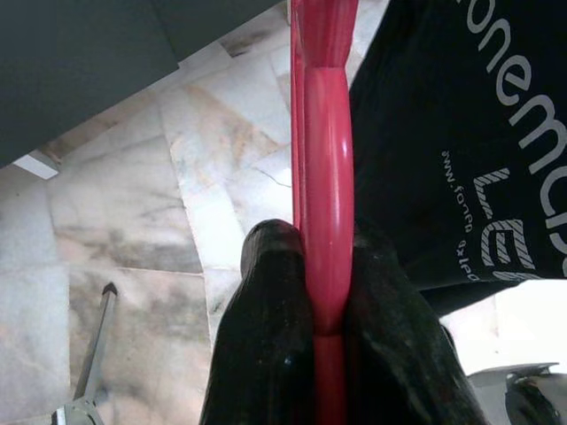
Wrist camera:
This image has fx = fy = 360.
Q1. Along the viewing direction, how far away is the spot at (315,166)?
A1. The camera is 6.3 centimetres from the spot at (315,166).

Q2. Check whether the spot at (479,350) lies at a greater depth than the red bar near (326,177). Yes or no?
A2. yes

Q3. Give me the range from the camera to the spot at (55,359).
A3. It's roughly 79.7 centimetres from the lens.

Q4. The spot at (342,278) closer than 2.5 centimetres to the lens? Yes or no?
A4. no

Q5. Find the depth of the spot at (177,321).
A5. About 80.7 centimetres.

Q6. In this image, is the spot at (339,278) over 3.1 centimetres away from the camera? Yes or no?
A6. yes

